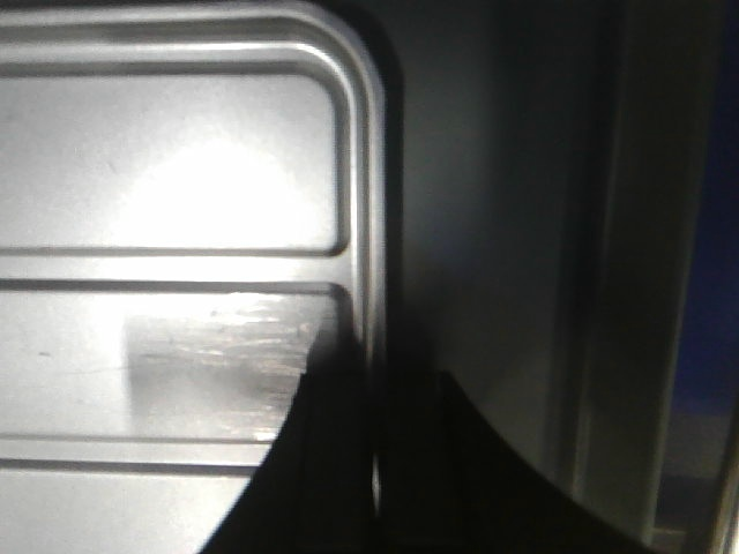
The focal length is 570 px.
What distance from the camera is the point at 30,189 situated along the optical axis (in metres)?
0.115

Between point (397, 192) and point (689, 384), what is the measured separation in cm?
7.6

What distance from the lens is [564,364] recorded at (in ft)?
0.405

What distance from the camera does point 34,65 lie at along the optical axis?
108 millimetres

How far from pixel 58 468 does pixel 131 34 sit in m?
0.099

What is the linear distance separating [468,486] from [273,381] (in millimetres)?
59

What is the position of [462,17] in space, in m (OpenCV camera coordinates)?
(0.017, -0.044, 0.104)

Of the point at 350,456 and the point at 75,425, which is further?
the point at 75,425

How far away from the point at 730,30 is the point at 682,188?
28 millimetres

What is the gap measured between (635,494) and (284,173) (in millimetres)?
101

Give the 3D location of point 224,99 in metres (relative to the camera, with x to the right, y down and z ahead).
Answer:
(-0.027, -0.030, 0.108)

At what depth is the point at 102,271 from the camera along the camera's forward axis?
12.0 centimetres

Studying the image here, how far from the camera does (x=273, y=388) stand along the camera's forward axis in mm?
125

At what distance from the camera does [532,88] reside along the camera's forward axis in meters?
0.108

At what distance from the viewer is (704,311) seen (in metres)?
0.119

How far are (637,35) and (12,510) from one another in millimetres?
171

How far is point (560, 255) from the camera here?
0.383 ft

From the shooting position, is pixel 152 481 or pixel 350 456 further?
pixel 152 481

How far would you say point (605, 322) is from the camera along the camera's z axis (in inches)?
4.67

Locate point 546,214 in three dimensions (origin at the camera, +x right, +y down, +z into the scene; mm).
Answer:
(36, -9, 115)

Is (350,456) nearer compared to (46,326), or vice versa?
(350,456)
